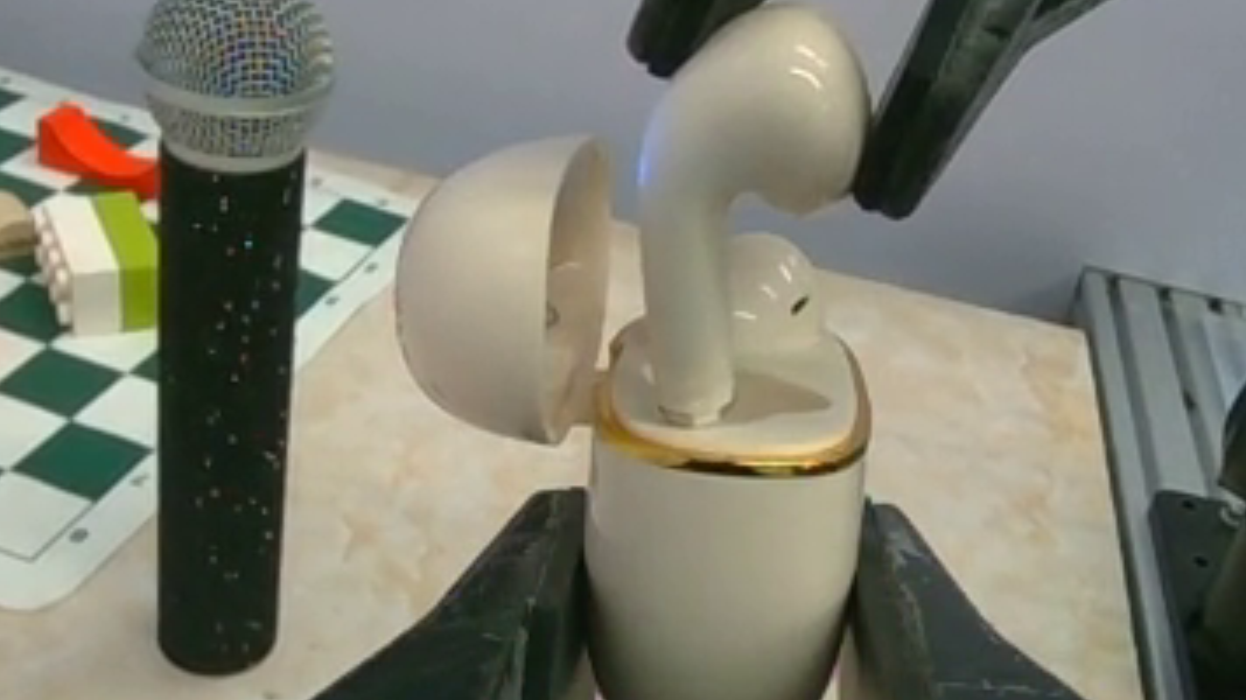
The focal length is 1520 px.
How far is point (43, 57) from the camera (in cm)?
87.0
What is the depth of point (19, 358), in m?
0.610
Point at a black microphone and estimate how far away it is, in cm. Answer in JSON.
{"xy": [236, 57], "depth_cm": 38.5}
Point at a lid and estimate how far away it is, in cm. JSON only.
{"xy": [505, 257], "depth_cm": 11.2}
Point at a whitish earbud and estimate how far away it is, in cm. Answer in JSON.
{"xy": [764, 117], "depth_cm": 10.3}
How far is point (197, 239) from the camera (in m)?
0.413
